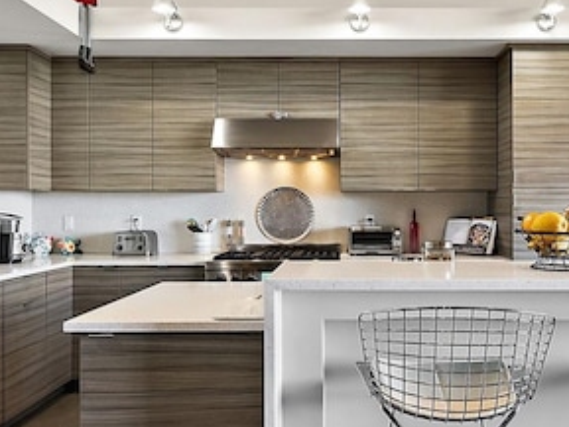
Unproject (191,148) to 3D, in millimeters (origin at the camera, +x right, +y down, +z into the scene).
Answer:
(-653, -471, 4981)

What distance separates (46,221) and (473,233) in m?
3.20

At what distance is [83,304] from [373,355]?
3.11 metres

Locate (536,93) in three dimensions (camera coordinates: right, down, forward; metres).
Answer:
(1.65, -0.79, 4.33)

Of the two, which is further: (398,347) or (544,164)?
(544,164)

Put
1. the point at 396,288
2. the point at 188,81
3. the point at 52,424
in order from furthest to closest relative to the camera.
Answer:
the point at 188,81
the point at 52,424
the point at 396,288

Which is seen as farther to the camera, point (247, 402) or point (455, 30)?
point (455, 30)

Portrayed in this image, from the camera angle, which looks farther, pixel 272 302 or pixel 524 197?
pixel 524 197

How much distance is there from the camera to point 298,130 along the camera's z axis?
4.78 metres

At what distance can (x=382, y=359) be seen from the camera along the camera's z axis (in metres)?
2.06

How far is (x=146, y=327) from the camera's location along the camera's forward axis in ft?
7.15

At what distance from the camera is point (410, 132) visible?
4.81 meters

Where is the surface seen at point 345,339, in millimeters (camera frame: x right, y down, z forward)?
(205, 413, 2250)

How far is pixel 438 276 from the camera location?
2020 mm

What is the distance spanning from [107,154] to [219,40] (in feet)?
3.99

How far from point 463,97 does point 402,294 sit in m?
3.05

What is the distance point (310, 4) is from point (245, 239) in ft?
6.05

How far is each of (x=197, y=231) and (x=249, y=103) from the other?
1040 millimetres

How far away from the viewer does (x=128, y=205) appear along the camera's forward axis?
5352 mm

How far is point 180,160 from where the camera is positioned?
16.4 feet

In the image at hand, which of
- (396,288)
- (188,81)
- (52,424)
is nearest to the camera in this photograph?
(396,288)

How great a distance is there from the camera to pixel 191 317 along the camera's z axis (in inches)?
88.3

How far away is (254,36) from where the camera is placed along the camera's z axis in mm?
4483
